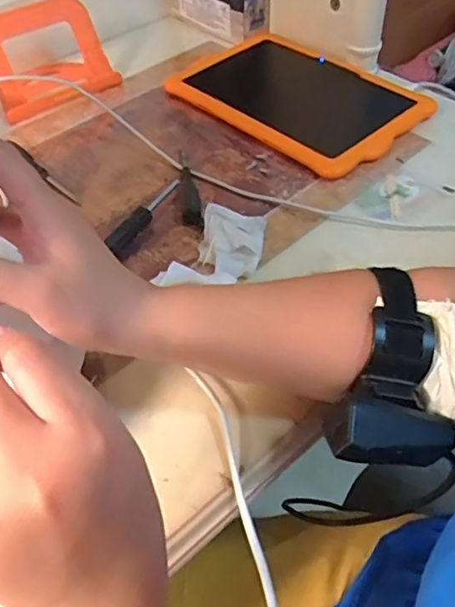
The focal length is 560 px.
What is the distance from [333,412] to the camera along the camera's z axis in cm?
31.4

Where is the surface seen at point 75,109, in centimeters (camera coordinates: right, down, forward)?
(-17.5, -22.2, 64.1)

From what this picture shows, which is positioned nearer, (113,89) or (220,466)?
(220,466)

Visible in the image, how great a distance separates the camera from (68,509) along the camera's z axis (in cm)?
18.7

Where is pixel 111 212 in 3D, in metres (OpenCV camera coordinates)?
(-0.109, -0.085, 0.524)

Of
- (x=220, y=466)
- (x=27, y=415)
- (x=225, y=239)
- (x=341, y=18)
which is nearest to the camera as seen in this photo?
(x=27, y=415)

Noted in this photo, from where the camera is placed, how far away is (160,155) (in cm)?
57.3

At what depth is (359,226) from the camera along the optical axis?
1.643ft

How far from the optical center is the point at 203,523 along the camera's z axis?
33.9cm

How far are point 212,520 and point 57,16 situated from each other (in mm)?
573

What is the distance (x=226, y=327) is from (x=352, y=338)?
0.07 meters

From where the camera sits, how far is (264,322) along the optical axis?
0.31m

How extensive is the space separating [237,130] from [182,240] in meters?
0.18

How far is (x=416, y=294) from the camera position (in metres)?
0.33

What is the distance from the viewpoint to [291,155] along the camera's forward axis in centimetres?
56.2

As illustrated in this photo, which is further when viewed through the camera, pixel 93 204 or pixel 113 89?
pixel 113 89

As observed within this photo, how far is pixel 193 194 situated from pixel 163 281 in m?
0.12

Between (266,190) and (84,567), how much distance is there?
1.336 ft

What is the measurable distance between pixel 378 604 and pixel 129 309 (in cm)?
26.1

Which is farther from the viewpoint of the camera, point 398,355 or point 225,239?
point 225,239

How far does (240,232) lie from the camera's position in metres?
0.47

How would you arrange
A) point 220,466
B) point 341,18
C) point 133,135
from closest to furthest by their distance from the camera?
point 220,466 < point 133,135 < point 341,18

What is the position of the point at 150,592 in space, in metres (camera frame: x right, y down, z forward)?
(-0.029, 0.111, 0.215)
